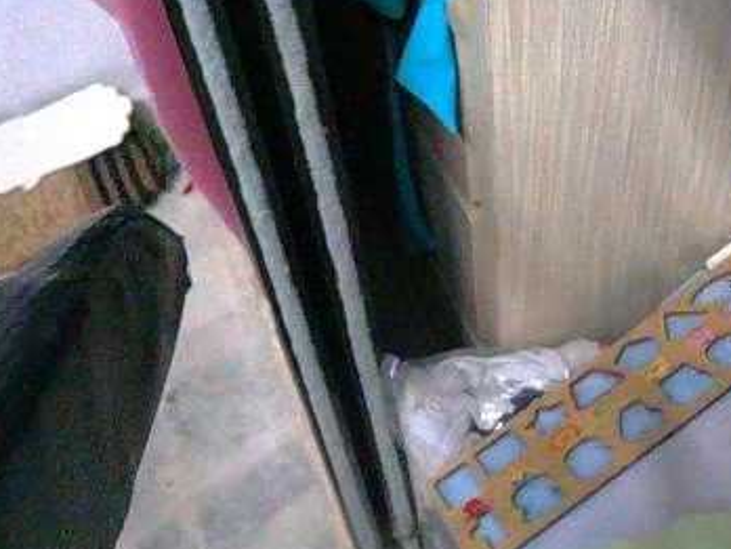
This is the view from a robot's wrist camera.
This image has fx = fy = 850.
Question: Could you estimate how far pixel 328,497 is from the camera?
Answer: 90.7 centimetres.

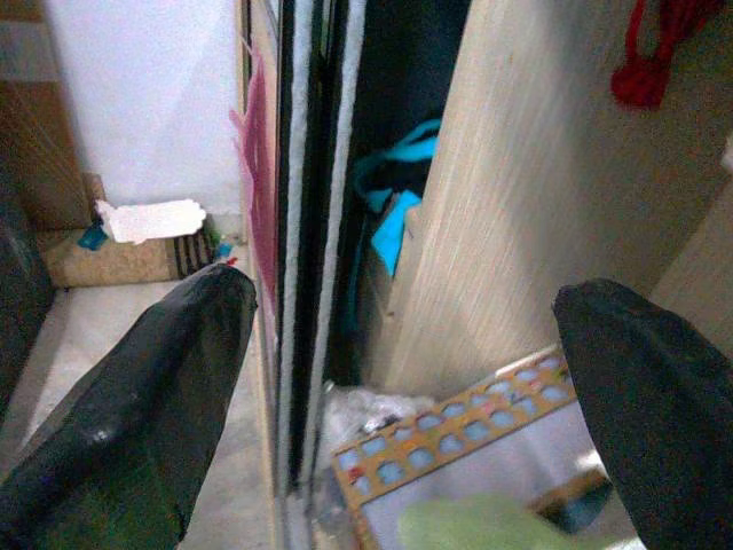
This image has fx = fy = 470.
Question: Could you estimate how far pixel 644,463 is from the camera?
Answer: 7.2 centimetres.

